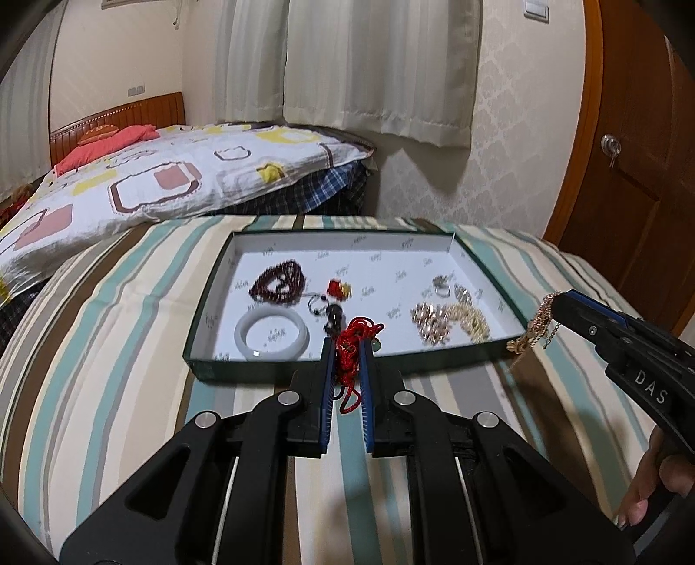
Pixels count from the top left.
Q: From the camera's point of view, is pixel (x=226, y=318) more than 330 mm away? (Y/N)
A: N
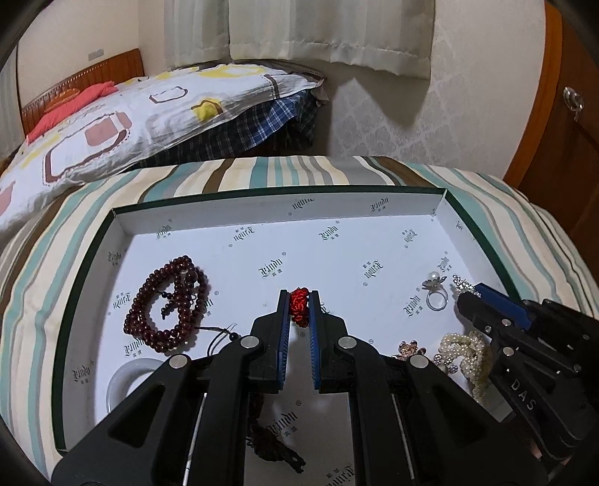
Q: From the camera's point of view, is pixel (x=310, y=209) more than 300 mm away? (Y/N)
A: N
